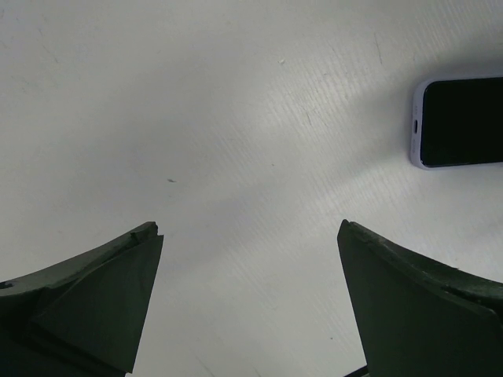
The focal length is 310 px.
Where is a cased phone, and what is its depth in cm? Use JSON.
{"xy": [459, 122], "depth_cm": 25.2}
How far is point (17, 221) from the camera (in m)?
0.27
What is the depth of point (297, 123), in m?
0.26
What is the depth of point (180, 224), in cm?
27.4
